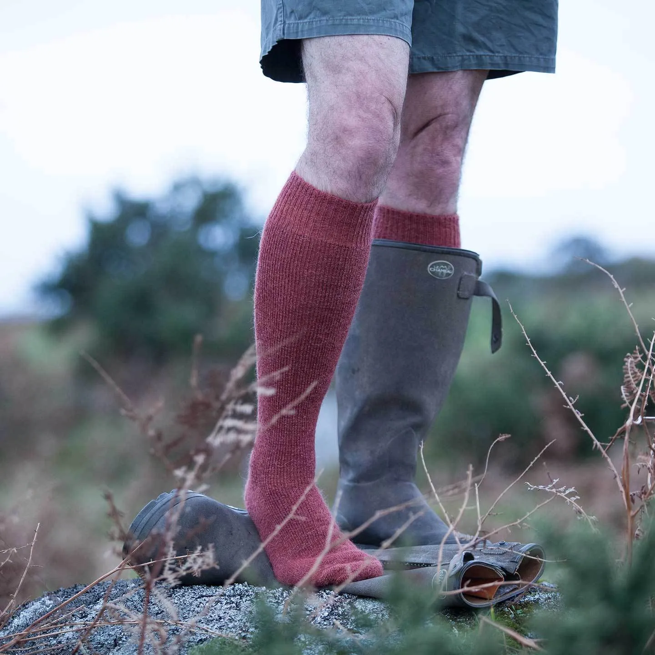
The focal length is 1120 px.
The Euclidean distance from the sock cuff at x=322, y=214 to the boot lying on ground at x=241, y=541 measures 0.4 m.
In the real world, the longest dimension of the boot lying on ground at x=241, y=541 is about 0.4 m.
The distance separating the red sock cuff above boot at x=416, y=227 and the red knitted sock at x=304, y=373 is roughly 0.3 m.
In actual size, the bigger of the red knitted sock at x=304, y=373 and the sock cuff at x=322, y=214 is the red knitted sock.
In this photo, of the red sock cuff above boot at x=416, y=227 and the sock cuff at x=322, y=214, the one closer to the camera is the sock cuff.
